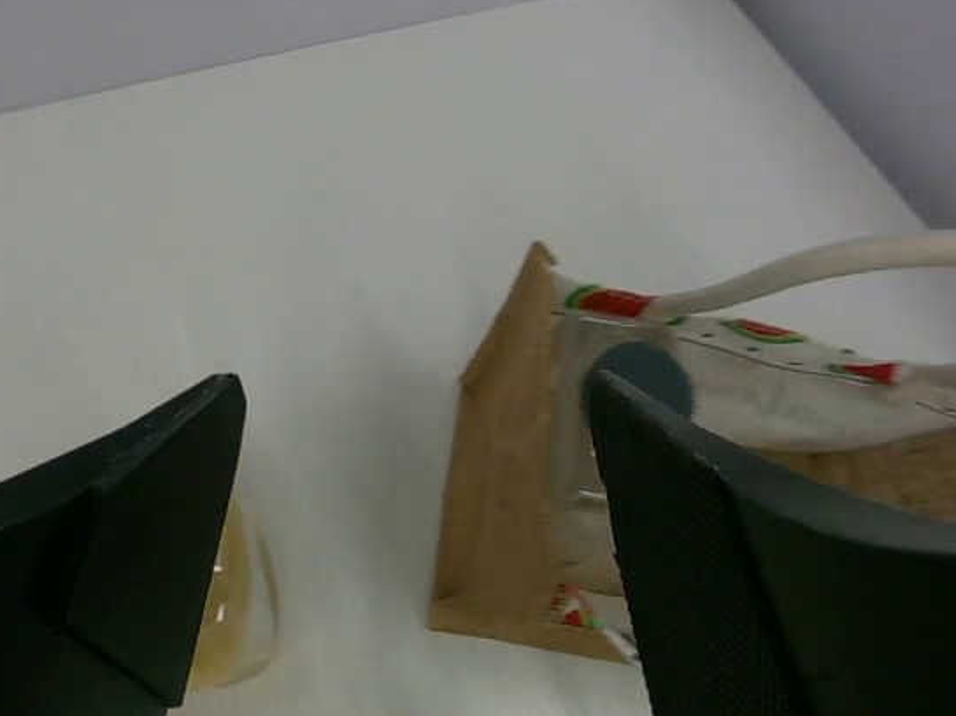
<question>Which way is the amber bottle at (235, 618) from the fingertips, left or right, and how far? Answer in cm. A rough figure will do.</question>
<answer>Something like 6 centimeters to the left.</answer>
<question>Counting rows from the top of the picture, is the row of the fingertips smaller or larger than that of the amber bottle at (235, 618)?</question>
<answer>The row number is smaller for the fingertips.</answer>
